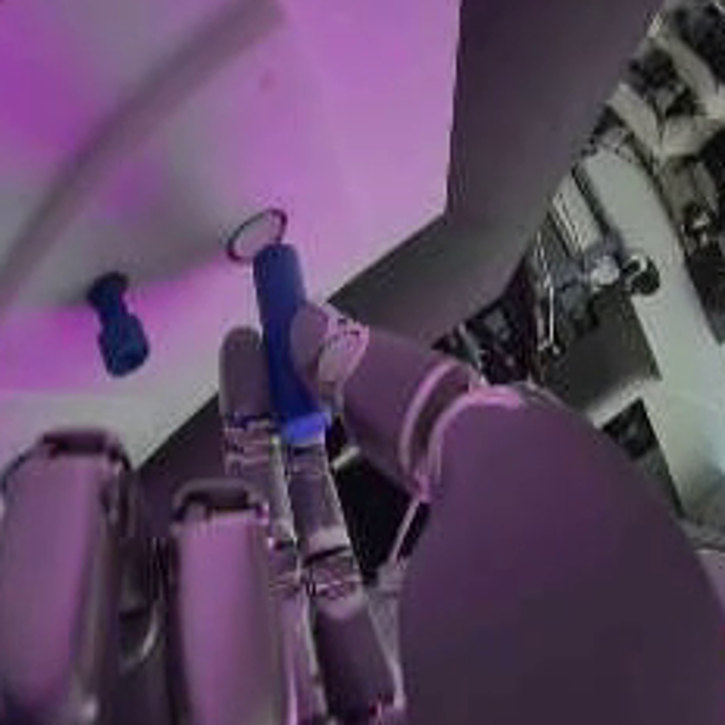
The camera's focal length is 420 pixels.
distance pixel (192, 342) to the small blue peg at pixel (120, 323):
71 millimetres
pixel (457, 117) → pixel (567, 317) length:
1498 millimetres
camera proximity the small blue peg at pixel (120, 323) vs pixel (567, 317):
the small blue peg at pixel (120, 323)
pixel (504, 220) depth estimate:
320 millimetres
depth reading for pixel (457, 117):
164 millimetres
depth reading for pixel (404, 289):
320 millimetres
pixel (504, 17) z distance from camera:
124 millimetres
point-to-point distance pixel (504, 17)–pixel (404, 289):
203 millimetres
